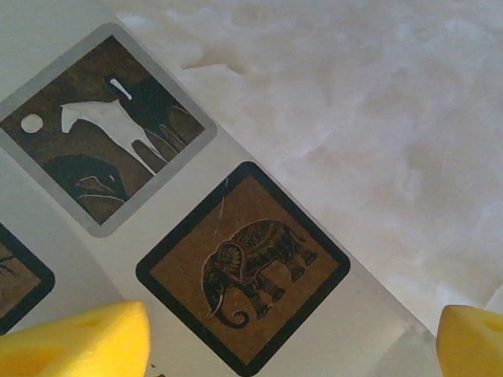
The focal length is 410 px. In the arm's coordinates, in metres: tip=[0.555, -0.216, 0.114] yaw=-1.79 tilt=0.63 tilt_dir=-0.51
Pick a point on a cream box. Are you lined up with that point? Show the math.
Cream box: at (25, 35)
Where the gripper would land if lowered vertically: (288, 318)
Offset right in the picture ≈ -0.064 m
Offset up in the picture ≈ 0.066 m
Picture right, in the arm's axes = (cos(yaw), sin(yaw)) = (cos(-1.79), sin(-1.79)) = (-0.217, -0.976)
Picture up, in the arm's axes = (-sin(yaw), cos(yaw)) = (0.976, -0.217)
Move = offset right × picture right + offset up × picture up = -0.064 × (-0.217, -0.976) + 0.066 × (0.976, -0.217) = (0.078, 0.048) m
Goal = tip + move = (0.555, -0.216) + (0.078, 0.048) = (0.633, -0.168) m
Length of the move = √(0.078² + 0.048²) = 0.092 m
Lined up (within 0.02 m)? 0.092 ≥ 0.02, so no
